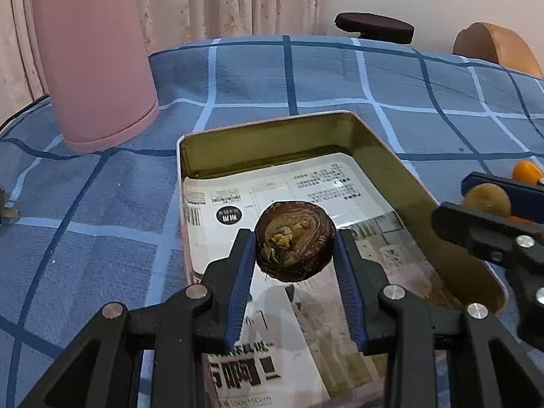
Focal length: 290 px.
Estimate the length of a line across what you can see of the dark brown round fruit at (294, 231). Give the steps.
Real size ≈ 3.7 cm
Endpoints: (293, 200), (297, 282)
Size in pixels = √((297 - 293)² + (282 - 200)²) = 82 px
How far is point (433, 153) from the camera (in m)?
0.279
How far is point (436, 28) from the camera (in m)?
2.106
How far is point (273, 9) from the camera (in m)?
1.618
